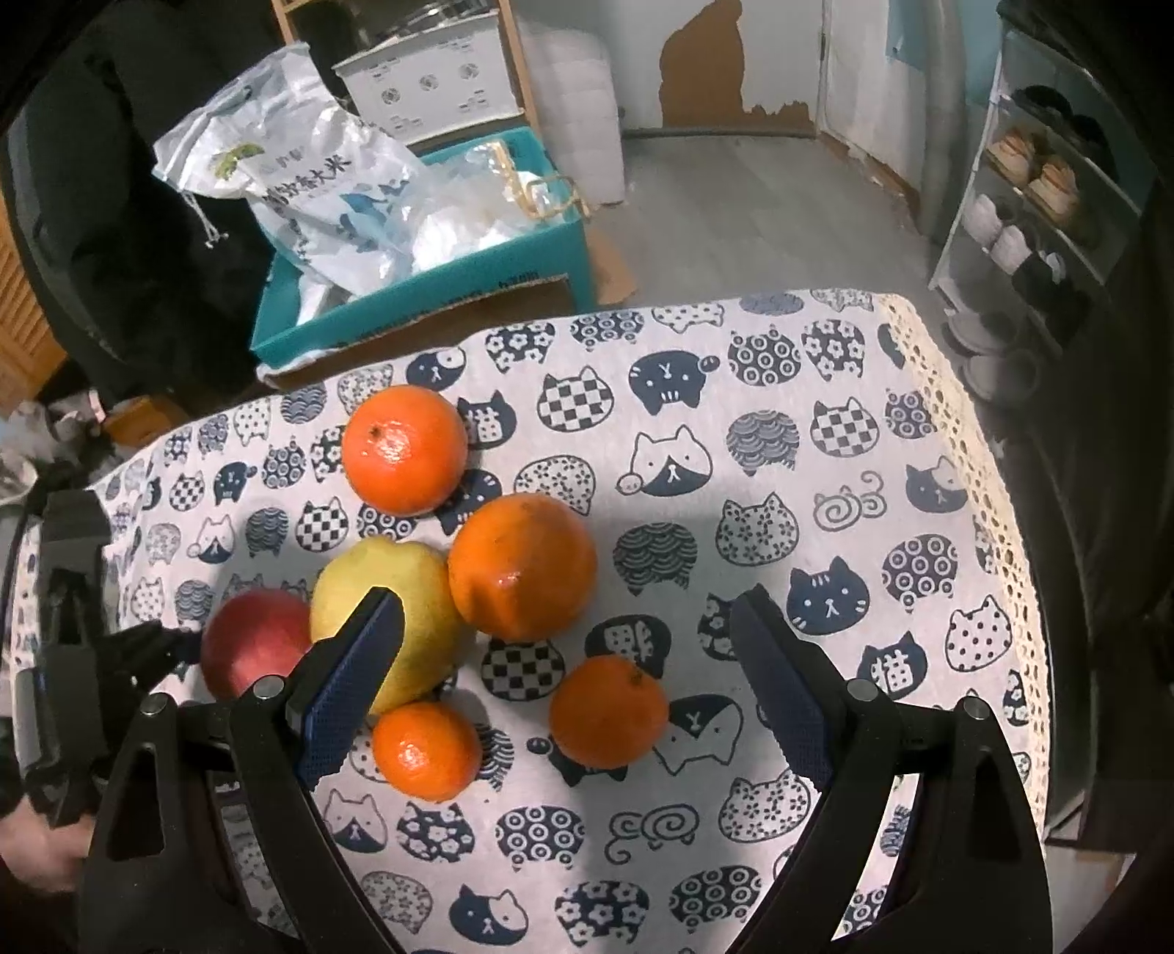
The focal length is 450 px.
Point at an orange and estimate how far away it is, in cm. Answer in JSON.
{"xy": [523, 555], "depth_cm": 17.3}
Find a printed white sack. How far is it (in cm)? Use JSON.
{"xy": [323, 180], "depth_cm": 37.1}
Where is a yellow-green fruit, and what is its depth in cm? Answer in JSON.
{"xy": [413, 571], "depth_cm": 17.8}
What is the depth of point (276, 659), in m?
0.17
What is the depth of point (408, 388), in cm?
21.4
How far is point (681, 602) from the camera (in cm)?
20.4
